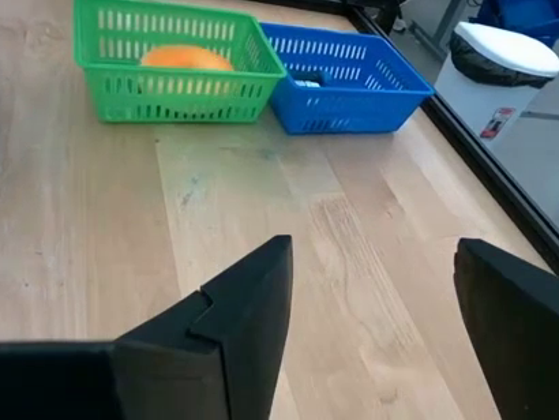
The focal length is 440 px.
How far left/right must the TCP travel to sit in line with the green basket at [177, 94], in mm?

left by 130 mm

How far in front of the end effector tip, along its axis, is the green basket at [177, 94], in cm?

approximately 24.9 cm

